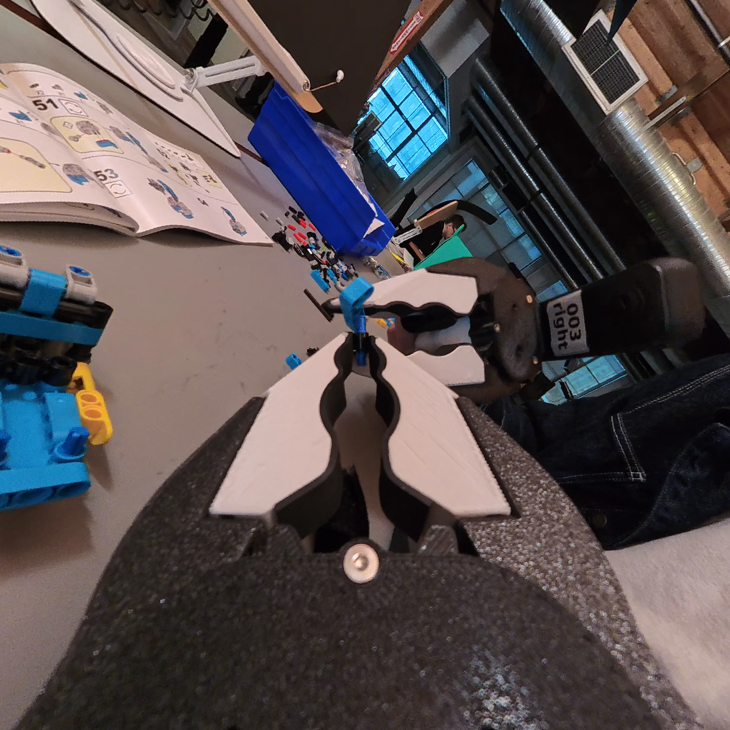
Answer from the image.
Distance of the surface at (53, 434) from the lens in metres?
Approximately 0.094 metres
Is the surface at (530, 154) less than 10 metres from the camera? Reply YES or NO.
YES
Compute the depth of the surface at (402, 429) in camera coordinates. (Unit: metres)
Approximately 0.083 metres
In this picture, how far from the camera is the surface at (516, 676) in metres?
Approximately 0.040 metres
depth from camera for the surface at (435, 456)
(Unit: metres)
Approximately 0.075 metres
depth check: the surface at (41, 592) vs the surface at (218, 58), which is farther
The surface at (218, 58)
